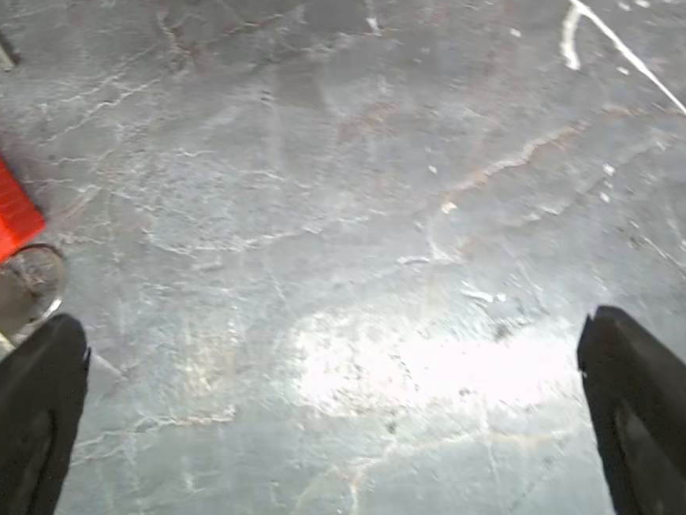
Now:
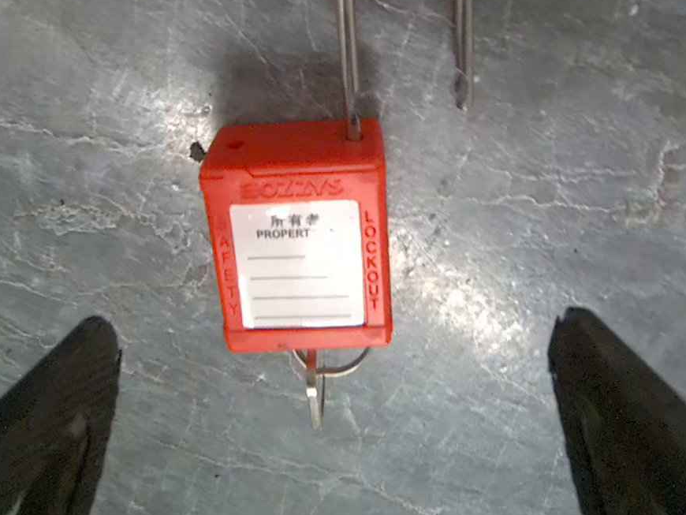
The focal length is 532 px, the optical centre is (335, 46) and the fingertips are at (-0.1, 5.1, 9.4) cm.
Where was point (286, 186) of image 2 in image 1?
out of view
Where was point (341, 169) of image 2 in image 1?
out of view
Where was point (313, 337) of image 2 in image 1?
out of view
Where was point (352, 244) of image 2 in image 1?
out of view
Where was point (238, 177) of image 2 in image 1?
out of view
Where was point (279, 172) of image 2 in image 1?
out of view
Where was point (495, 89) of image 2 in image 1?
[32, 49]
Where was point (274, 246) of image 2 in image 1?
out of view
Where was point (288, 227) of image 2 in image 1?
out of view
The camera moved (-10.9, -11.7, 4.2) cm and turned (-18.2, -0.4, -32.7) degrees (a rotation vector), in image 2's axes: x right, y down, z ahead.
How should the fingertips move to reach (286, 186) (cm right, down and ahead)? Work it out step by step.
Same point in image 1: out of view, so can't triangulate
Depth by eye ≈ 10.9 cm
Right of the camera ≈ -1.0 cm
Down from the camera ≈ 2.7 cm
From the fingertips = (right, down, depth) - fingertips = (-1.0, 2.7, 10.9) - (-0.1, 5.1, 9.4) = (-0.9, -2.4, 1.5) cm
Between the fingers? no
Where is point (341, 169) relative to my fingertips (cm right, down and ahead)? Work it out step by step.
Same point in image 1: out of view, so can't triangulate
Depth by eye ≈ 10.8 cm
Right of the camera ≈ 0.1 cm
Down from the camera ≈ 2.3 cm
From the fingertips = (right, down, depth) - fingertips = (0.1, 2.3, 10.8) - (-0.1, 5.1, 9.4) = (0.2, -2.8, 1.4) cm
Between the fingers? no
